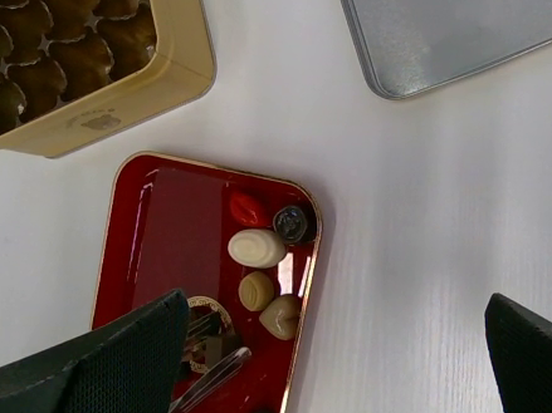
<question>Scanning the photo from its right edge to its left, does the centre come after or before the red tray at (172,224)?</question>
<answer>before</answer>
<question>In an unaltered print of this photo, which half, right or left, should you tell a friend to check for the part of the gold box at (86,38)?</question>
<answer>left</answer>
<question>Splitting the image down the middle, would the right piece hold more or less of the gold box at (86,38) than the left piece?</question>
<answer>less</answer>
